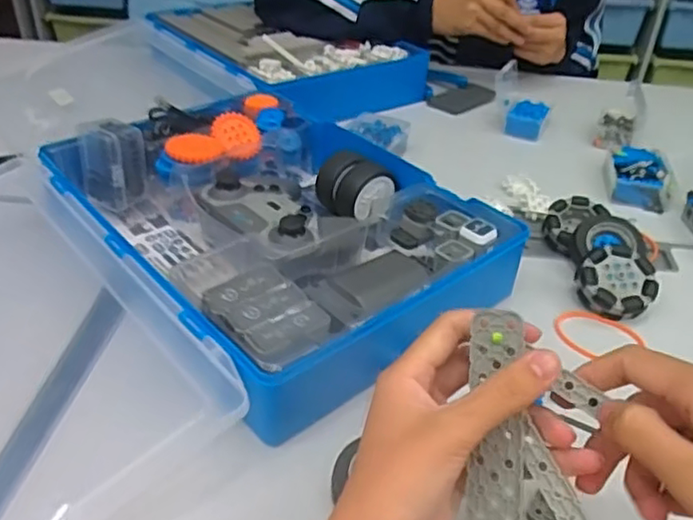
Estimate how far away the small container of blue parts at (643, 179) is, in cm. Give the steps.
Edge pixels: (605, 179), (673, 179)
Physical span ≈ 7.6 cm
Span in pixels = 673 - 605 = 68 px
Focal length ≈ 640 px
Distance from the camera = focal length × physical span / span in pixels = 640 × 7.6 / 68 = 71.5 cm
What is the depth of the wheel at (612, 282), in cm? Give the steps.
Edge pixels: (575, 282), (659, 283)
Physical span ≈ 7.1 cm
Span in pixels = √((659 - 575)² + (283 - 282)²) = 84 px
Distance from the camera = focal length × physical span / span in pixels = 640 × 7.1 / 84 = 54.1 cm
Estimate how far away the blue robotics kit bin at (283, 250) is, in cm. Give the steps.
Edge pixels: (52, 142), (296, 435)
Physical span ≈ 33.3 cm
Span in pixels = √((296 - 52)² + (435 - 142)²) = 381 px
Distance from the camera = focal length × physical span / span in pixels = 640 × 33.3 / 381 = 55.9 cm
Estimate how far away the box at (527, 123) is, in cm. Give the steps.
Edge pixels: (506, 113), (545, 123)
Physical span ≈ 5.2 cm
Span in pixels = √((545 - 506)² + (123 - 113)²) = 40 px
Distance from the camera = focal length × physical span / span in pixels = 640 × 5.2 / 40 = 83.2 cm
